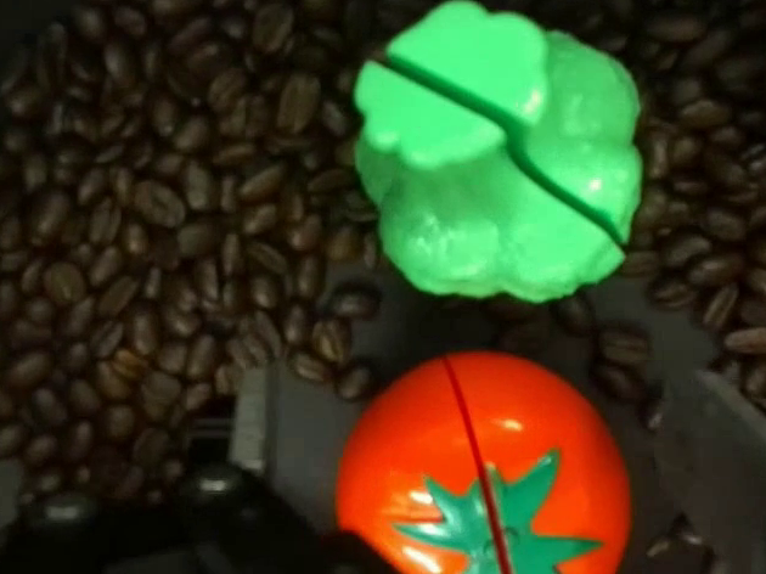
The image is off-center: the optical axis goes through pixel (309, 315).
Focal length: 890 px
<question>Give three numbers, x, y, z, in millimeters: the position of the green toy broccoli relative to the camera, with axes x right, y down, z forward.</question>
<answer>29, -30, 131</answer>
